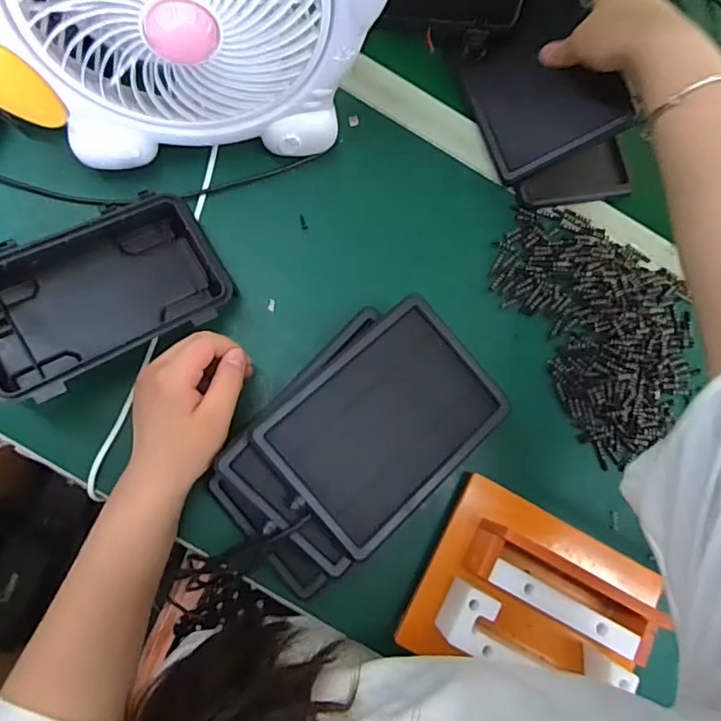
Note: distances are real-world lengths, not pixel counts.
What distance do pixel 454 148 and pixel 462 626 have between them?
390 mm

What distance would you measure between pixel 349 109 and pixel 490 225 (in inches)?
6.41

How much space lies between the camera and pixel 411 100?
18.40 inches

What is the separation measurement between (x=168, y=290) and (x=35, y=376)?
111 mm

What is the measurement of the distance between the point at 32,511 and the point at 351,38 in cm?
95.9

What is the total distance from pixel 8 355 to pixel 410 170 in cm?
35.1

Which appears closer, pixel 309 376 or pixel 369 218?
pixel 309 376

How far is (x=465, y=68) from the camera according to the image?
0.468 meters

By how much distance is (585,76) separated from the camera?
0.425 m

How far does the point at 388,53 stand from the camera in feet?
1.582

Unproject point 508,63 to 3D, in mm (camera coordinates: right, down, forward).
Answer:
(131, -264, 456)

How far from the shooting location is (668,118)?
1.090 feet

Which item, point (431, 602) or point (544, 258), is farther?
point (544, 258)

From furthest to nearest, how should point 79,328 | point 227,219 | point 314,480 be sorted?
point 227,219 → point 79,328 → point 314,480

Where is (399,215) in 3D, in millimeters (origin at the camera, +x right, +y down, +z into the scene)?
(35, -129, 459)

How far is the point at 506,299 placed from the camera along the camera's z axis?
0.454 metres

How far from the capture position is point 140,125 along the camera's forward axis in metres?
0.380

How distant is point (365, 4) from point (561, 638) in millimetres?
465

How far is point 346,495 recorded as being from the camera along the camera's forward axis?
1.169 feet

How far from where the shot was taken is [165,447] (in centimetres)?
34.0

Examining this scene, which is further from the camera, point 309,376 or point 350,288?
point 350,288

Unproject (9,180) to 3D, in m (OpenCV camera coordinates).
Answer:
(-0.283, -0.146, 0.415)

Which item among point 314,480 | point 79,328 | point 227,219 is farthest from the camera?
point 227,219
